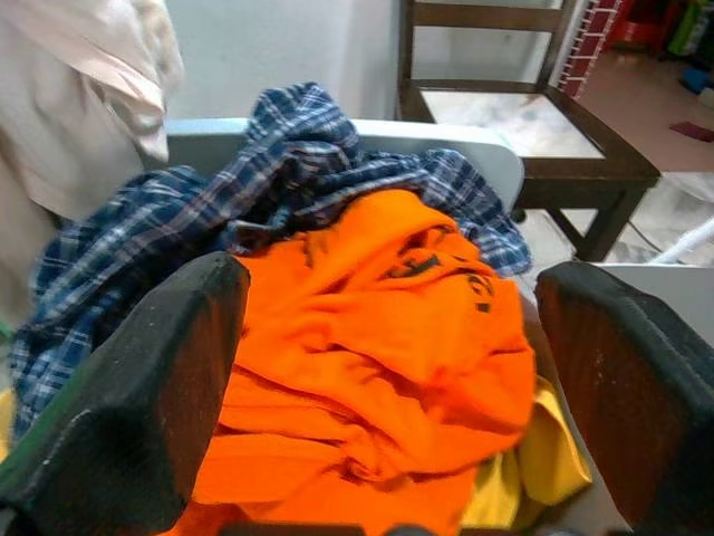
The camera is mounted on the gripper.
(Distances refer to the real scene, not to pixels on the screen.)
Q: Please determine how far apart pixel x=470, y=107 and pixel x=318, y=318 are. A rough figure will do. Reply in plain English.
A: That's roughly 816 mm.
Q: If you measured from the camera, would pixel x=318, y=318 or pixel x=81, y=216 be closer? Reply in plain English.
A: Pixel x=318, y=318.
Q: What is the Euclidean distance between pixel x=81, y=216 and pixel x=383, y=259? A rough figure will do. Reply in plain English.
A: I'd say 178 mm.
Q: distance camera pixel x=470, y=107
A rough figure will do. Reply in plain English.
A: I'd say 893 mm.
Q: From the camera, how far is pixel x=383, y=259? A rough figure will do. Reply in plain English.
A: It's 218 mm away.
